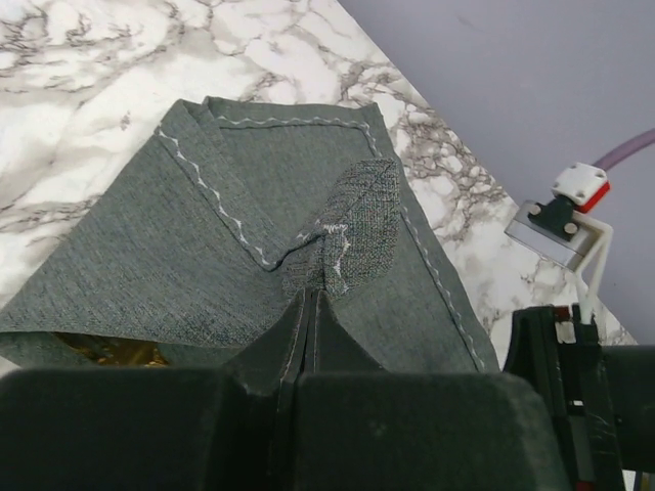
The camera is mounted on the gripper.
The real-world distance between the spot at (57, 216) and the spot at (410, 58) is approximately 17 in.
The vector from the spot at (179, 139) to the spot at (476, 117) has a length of 14 in.
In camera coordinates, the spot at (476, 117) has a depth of 19 in.
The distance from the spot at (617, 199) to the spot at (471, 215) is 7 in.
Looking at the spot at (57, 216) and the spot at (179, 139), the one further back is the spot at (179, 139).
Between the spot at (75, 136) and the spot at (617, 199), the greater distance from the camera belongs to the spot at (617, 199).
